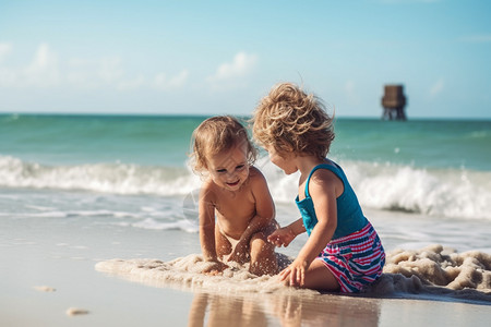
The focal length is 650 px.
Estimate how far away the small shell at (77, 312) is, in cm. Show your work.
Edge pixels: (66, 312), (89, 312)
True size: about 9.4 cm
Apparent size = 89 - 66 = 23 px
Depth = focal length * true size / apparent size = 650 * 9.4 / 23 = 265.7 cm
